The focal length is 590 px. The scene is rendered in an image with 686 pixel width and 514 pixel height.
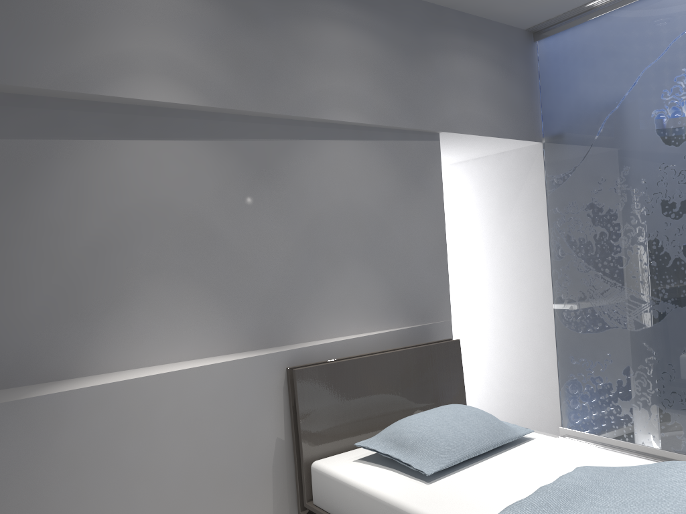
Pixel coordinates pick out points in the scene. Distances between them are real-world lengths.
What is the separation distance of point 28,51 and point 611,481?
102 inches

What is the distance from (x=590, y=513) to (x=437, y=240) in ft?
6.08

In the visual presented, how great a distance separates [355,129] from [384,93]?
10.5 inches

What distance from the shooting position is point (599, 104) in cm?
365

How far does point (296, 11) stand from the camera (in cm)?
289

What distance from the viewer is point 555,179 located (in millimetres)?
3940

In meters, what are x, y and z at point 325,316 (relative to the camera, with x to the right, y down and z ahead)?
(-0.09, 0.30, 2.99)

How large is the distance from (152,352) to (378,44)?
6.44ft

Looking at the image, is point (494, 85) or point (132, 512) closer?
point (132, 512)

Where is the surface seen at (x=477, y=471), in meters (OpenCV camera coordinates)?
(0.53, 0.85, 2.35)

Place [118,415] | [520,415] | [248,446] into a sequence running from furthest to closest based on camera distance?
[520,415] → [248,446] → [118,415]

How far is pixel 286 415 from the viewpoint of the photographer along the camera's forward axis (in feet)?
8.79

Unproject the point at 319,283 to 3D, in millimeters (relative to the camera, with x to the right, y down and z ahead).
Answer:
(-116, 133, 2975)

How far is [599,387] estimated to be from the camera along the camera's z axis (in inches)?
148

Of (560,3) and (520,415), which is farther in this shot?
(520,415)

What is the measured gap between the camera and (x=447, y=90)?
350cm

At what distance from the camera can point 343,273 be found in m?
3.06

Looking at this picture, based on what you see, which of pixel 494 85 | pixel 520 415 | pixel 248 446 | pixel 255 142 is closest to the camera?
pixel 248 446

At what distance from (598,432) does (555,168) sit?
173cm

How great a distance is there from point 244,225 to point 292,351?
624mm

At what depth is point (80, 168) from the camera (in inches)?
92.8

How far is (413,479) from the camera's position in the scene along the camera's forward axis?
90.8 inches

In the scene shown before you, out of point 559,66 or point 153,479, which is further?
point 559,66
